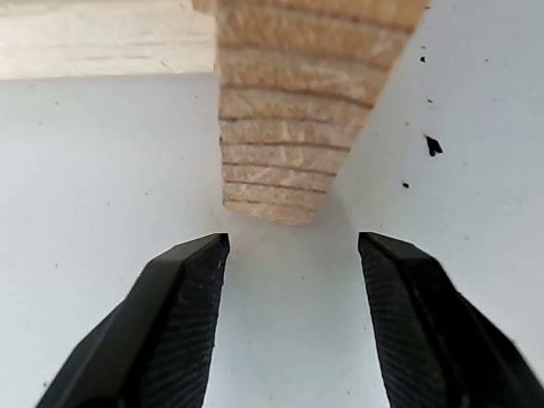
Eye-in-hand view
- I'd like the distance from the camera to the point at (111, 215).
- 102 mm
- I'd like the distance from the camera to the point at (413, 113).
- 117 mm
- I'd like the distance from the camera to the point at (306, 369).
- 81 mm
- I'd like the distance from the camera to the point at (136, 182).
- 106 mm
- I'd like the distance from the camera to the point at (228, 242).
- 99 mm
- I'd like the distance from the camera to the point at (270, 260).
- 98 mm
